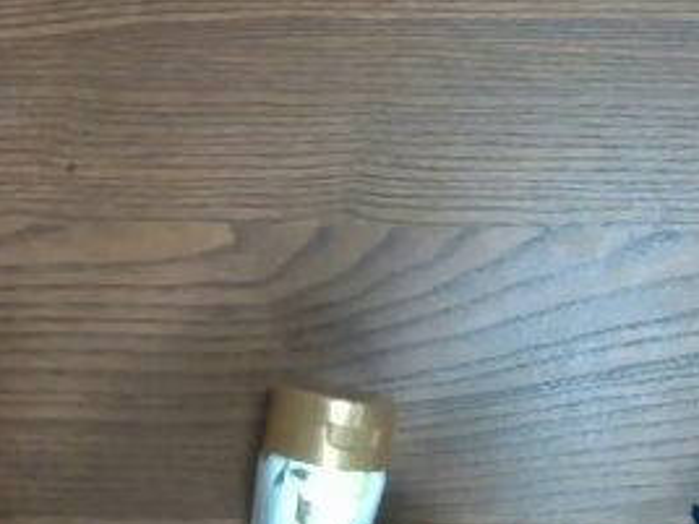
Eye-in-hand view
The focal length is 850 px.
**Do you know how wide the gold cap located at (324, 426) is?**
2.6 cm

